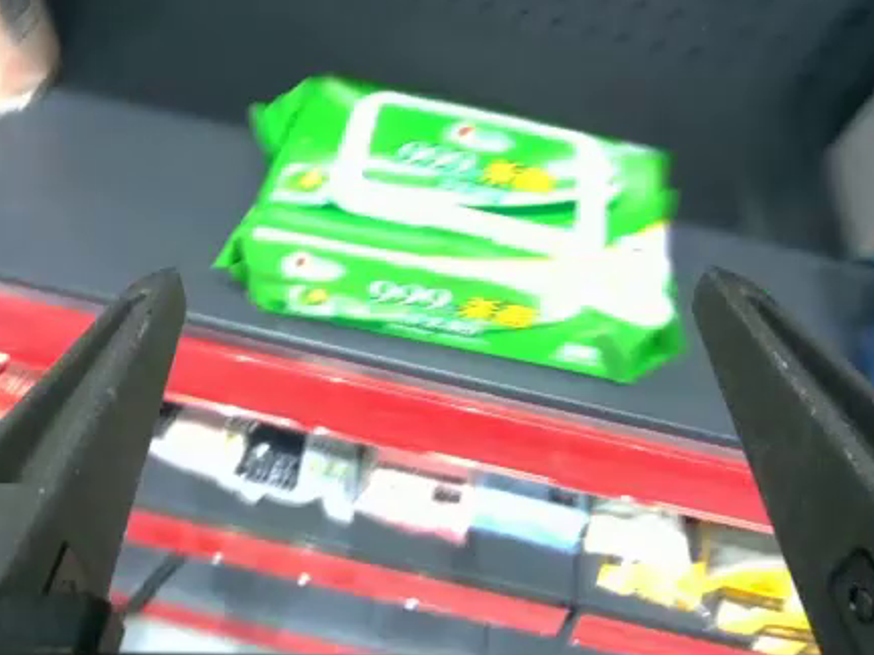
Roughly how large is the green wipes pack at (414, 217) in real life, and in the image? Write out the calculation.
Real size ~ 17.5 cm
Edges: (261, 186), (669, 269)
Apparent size = sqrt((669 - 261)**2 + (269 - 186)**2) = 416 px
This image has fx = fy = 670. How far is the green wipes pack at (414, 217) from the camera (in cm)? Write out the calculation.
Depth = focal length * real size / apparent size = 670 * 17.5 / 416 = 28.2 cm
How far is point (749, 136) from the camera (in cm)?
44.3
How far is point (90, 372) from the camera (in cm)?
9.6
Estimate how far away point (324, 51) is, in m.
0.438
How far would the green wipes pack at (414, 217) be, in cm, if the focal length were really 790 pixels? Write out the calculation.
Depth = focal length * real size / apparent size = 790 * 17.5 / 416 = 33.2 cm
